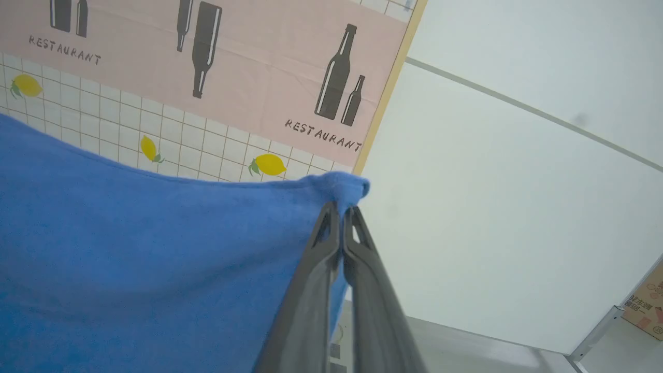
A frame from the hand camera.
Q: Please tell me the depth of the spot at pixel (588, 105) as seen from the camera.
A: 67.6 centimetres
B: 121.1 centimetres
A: A: 67.6 centimetres
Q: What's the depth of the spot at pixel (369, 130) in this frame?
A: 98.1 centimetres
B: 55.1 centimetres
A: B: 55.1 centimetres
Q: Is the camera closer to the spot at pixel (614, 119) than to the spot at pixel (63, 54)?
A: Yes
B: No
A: B: No
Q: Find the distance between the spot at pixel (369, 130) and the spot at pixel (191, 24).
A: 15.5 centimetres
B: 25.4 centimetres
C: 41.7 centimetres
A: C: 41.7 centimetres
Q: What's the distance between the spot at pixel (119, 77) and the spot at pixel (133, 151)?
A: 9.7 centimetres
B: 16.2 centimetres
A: B: 16.2 centimetres
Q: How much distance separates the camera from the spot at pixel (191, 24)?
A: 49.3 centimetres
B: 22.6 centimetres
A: A: 49.3 centimetres
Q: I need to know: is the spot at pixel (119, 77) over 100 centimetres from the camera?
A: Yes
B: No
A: B: No
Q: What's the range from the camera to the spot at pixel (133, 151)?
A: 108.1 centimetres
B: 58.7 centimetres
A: B: 58.7 centimetres
